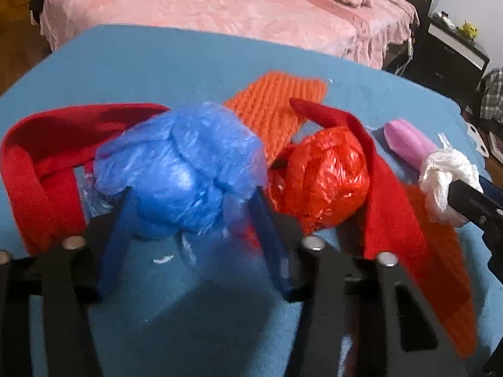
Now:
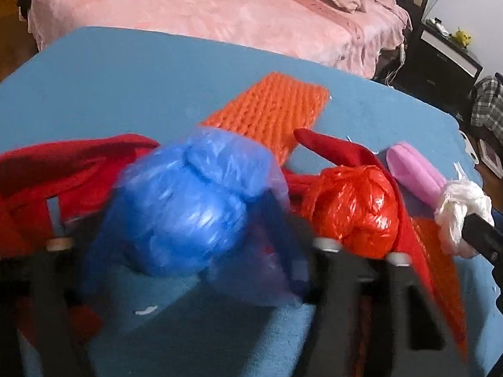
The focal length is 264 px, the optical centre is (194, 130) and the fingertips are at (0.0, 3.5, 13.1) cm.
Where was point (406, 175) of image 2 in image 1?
[401, 147]
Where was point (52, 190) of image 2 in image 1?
[78, 158]
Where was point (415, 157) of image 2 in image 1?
[410, 131]
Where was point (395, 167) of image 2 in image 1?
[392, 141]
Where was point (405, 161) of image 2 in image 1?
[401, 135]
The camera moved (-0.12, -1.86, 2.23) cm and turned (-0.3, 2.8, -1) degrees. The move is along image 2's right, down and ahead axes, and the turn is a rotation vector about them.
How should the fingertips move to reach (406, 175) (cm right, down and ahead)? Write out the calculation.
Same point in image 1: (401, 147)
Lens distortion: too large to triangulate
Estimated depth ≈ 15.8 cm
Right of the camera ≈ 16.9 cm
Down from the camera ≈ 3.6 cm
From the fingertips = (right, down, depth) - fingertips = (16.9, 3.6, 15.8) - (0.0, 3.5, 13.1) = (16.9, 0.1, 2.7) cm
If I closed now, would that point be between the fingertips? no
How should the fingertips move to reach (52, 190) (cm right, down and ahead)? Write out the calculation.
Same point in image 1: (78, 158)
Lens distortion: too large to triangulate
Estimated depth ≈ 13.8 cm
Right of the camera ≈ -8.4 cm
Down from the camera ≈ 3.6 cm
From the fingertips = (right, down, depth) - fingertips = (-8.4, 3.6, 13.8) - (0.0, 3.5, 13.1) = (-8.4, 0.1, 0.7) cm
If I closed now, would that point be between the fingertips? no
